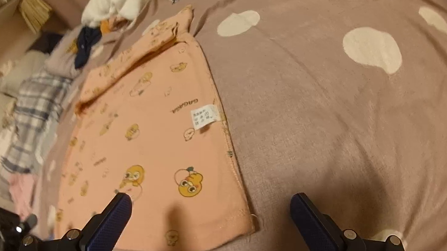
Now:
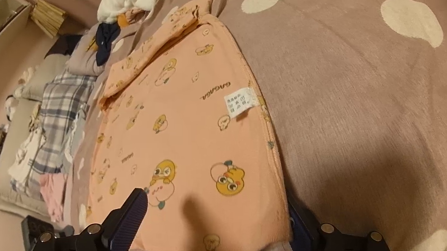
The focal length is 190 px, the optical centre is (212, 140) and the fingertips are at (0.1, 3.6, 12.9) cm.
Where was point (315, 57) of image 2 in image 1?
[274, 80]
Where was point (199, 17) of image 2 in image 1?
[177, 35]
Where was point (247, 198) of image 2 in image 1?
[204, 199]
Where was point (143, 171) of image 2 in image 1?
[114, 174]
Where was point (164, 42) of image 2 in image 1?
[142, 55]
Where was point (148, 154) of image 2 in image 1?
[119, 159]
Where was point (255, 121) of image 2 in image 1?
[215, 134]
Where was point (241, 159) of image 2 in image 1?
[202, 165]
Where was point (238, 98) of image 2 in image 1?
[203, 113]
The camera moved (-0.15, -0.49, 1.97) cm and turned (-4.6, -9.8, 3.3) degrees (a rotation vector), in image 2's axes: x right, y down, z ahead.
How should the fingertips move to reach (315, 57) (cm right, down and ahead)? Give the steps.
Same point in image 1: (274, 80)
Lens distortion: too large to triangulate
Depth by eye ≈ 11.2 cm
Right of the camera ≈ 7.4 cm
Down from the camera ≈ -6.0 cm
Offset = (right, down, depth) - fingertips = (7.4, -6.0, 11.2) - (0.1, 3.6, 12.9) = (7.3, -9.6, -1.7) cm
Between the fingers? no
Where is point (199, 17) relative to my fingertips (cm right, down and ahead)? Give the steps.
Same point in image 1: (177, 35)
Lens distortion: too large to triangulate
Depth by eye ≈ 23.8 cm
Right of the camera ≈ -1.9 cm
Down from the camera ≈ -18.2 cm
Offset = (right, down, depth) - fingertips = (-1.9, -18.2, 23.8) - (0.1, 3.6, 12.9) = (-2.0, -21.8, 10.9) cm
Between the fingers? no
